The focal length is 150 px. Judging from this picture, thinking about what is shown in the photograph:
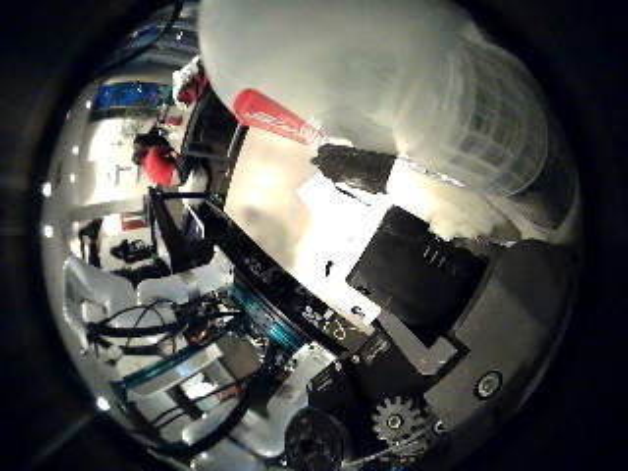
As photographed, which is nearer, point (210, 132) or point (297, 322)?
point (297, 322)

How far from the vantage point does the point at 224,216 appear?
2.743 ft

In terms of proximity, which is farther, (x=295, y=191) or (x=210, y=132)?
(x=210, y=132)

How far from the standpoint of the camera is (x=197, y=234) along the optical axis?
0.79 meters

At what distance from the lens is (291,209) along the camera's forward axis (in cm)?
39.1

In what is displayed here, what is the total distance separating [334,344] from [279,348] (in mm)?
210

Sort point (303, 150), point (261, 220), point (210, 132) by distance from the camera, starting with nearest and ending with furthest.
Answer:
point (303, 150) < point (261, 220) < point (210, 132)

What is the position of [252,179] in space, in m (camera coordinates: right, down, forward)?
(-0.198, -0.171, 0.446)

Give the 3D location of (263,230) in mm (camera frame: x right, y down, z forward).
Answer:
(-153, -5, 449)

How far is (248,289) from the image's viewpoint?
44.5cm

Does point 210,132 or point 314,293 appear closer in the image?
point 314,293

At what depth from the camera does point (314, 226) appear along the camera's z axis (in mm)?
366

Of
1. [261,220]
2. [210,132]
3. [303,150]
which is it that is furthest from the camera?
[210,132]

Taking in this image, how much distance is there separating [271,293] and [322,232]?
0.872 feet

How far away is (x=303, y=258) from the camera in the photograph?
1.295 ft

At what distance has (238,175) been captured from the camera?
47.6 cm

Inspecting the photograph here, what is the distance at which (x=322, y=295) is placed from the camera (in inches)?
14.93

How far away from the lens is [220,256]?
49.5cm

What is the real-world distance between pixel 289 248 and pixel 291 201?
0.13m

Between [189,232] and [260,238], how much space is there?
82.3cm

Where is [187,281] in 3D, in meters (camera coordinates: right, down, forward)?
(-0.395, 0.156, 0.362)

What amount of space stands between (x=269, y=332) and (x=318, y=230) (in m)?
0.40

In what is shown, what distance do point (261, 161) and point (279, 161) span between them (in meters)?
0.07
